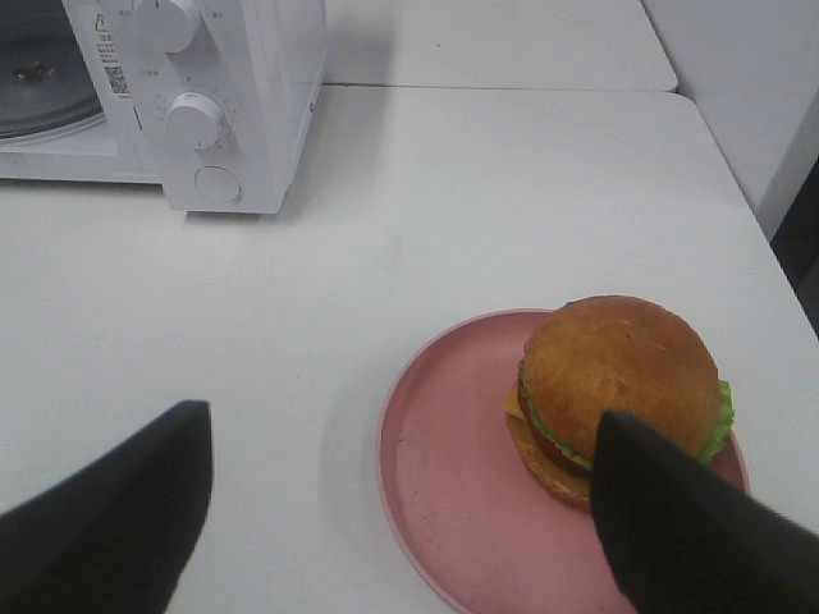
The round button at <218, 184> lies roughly 43 cm from the fingertips.
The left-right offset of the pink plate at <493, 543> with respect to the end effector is 5 cm right.
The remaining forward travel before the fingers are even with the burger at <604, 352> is 18 cm.
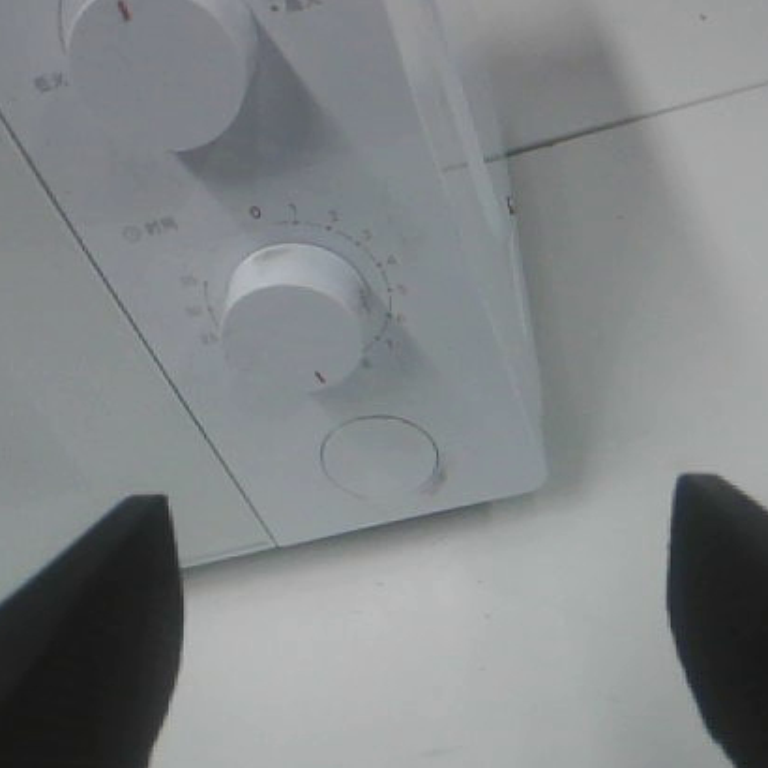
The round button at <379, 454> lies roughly 16 cm from the fingertips.
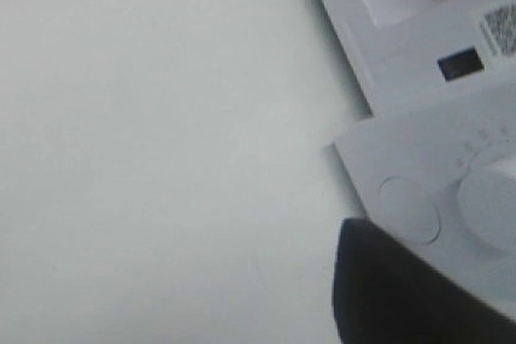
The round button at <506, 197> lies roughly 17 cm from the fingertips.
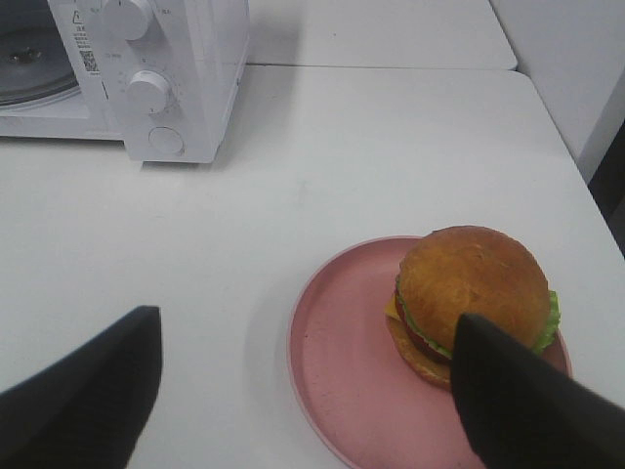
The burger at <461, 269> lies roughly 22 cm from the fingertips.
